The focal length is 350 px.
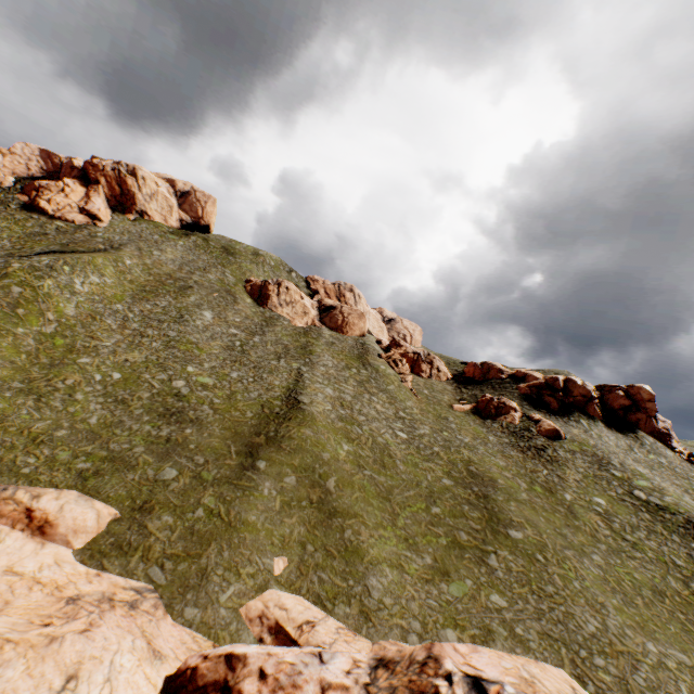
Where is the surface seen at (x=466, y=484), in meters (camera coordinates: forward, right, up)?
(33.50, 11.57, -13.24)

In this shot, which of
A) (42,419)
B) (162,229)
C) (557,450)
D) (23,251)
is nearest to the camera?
(42,419)

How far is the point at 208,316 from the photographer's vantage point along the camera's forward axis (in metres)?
51.4

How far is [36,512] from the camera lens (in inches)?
715

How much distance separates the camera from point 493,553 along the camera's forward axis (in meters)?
25.2

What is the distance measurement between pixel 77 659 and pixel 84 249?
5966 centimetres

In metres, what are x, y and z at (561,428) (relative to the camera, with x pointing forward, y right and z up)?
(47.34, 29.22, -11.17)

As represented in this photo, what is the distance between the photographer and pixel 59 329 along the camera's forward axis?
35.4 m

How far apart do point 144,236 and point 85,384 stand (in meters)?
45.6

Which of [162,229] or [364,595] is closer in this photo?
[364,595]

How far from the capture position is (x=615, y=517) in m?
33.2

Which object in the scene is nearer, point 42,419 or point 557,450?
point 42,419

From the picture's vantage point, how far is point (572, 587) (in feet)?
76.9

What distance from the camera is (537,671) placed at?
13.4 m

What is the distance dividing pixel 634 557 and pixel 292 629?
2954 centimetres

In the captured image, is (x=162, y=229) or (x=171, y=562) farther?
(x=162, y=229)

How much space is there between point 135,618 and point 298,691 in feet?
26.3

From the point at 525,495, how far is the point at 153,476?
32620 millimetres

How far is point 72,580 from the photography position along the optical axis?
52.6ft

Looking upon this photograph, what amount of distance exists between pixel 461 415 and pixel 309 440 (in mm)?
27193

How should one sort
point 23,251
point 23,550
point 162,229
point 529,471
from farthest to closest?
point 162,229 > point 23,251 > point 529,471 > point 23,550

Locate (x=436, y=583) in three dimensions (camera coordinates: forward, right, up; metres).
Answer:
(21.95, 5.66, -14.99)

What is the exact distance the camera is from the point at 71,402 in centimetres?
2912
